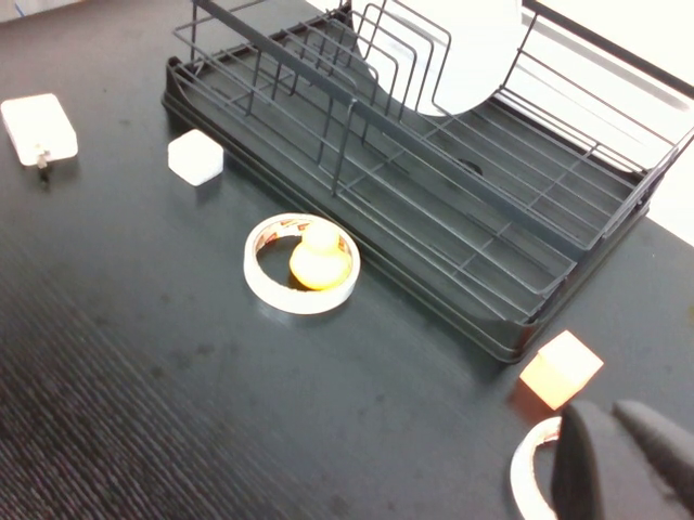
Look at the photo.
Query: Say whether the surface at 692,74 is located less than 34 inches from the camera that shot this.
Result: Yes.
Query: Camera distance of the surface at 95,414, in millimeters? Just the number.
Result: 432
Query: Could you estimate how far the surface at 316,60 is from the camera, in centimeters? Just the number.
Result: 74.9
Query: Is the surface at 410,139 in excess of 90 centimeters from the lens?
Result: No.
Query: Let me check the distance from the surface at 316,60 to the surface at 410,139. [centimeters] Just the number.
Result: 32.4
